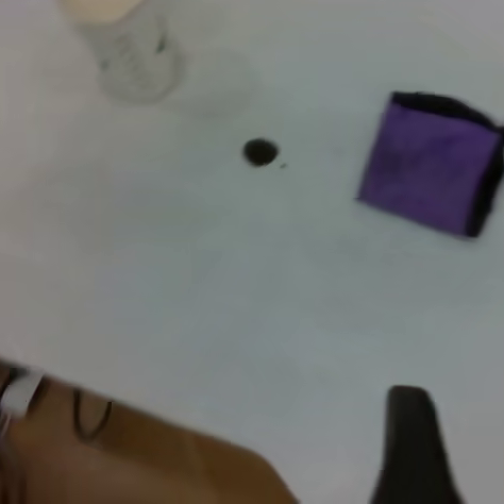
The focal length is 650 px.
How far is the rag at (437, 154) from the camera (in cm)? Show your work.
Physical span: about 11.4 cm
Edge pixels: (378, 134), (503, 176)
Apparent span = sqrt((503 - 378)^2 + (176 - 134)^2) = 132 px
Distance from the camera = focal length * physical span / apparent span = 650 * 11.4 / 132 = 56.1 cm
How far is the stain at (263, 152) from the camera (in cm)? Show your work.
Physical span: about 3.3 cm
Edge pixels: (242, 152), (279, 152)
Apparent span = 279 - 242 = 37 px
Distance from the camera = focal length * physical span / apparent span = 650 * 3.3 / 37 = 58.0 cm
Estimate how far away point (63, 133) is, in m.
0.62
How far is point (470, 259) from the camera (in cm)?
53.1
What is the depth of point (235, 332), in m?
0.52
